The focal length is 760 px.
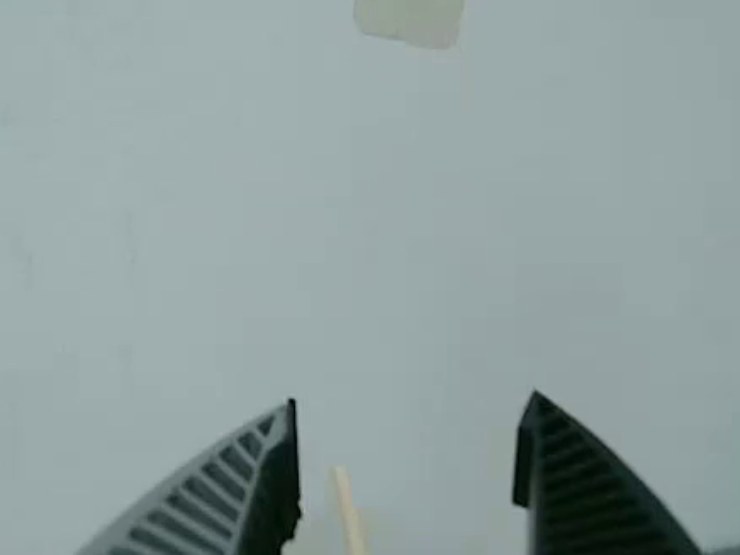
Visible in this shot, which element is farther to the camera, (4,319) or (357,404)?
(357,404)

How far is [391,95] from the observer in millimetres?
373

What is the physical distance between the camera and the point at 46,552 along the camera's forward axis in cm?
38.4

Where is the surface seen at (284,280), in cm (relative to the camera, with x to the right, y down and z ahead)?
(-4.3, 0.2, 38.2)

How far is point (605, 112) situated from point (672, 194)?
0.063 m

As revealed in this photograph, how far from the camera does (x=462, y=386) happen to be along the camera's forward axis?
420 millimetres

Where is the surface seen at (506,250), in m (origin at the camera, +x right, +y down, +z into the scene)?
(0.073, -0.014, 0.406)

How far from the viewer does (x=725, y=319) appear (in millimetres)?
448

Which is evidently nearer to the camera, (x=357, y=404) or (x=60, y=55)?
(x=60, y=55)

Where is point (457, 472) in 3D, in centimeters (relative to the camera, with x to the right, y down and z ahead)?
(5.0, 11.1, 43.2)

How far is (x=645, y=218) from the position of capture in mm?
419

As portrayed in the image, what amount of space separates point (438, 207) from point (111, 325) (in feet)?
0.559

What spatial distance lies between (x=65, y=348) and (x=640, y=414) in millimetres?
319

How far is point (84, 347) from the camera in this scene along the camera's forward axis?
0.364 m

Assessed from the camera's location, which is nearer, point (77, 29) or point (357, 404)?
point (77, 29)

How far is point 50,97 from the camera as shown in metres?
0.335

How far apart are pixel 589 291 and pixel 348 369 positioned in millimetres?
140

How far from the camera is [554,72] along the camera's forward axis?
386 millimetres

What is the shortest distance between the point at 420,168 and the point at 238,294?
110 millimetres

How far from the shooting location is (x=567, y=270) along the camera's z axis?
0.416 metres

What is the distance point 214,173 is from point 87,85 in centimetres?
6.5
